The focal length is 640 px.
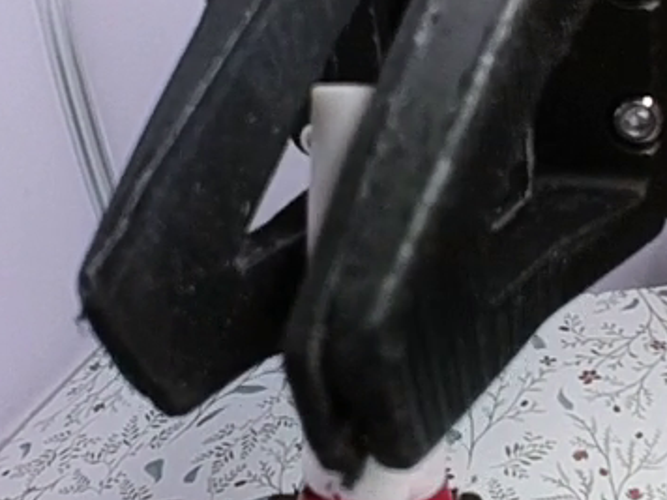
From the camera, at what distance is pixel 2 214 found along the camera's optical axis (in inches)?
26.12

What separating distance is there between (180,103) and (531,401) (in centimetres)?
50.6

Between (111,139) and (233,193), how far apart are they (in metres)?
0.806

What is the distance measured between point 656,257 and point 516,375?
265mm

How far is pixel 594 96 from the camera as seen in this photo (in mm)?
80

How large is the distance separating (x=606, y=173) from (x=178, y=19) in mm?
700

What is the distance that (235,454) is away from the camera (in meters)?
0.529

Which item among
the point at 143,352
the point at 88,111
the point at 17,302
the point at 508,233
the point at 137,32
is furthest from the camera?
the point at 88,111

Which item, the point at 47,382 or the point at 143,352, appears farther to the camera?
the point at 47,382

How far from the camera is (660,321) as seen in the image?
1.821 feet

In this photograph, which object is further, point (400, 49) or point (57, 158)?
point (57, 158)

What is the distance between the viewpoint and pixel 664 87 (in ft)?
0.255

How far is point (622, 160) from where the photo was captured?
0.273 feet

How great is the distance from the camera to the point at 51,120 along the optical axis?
29.23 inches

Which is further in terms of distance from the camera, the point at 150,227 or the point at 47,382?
the point at 47,382

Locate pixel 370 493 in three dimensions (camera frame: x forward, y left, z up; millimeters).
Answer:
(66, -4, -27)

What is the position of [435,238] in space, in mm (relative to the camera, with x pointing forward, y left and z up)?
(43, -7, 1)

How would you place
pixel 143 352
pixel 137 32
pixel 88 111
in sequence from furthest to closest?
pixel 88 111, pixel 137 32, pixel 143 352

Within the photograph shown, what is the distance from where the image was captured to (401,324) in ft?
0.136

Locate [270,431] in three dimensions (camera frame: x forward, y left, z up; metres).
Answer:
(0.551, 0.056, -0.161)

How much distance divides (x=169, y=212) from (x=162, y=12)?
732mm

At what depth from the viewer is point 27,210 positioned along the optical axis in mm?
699

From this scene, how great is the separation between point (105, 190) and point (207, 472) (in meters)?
0.449
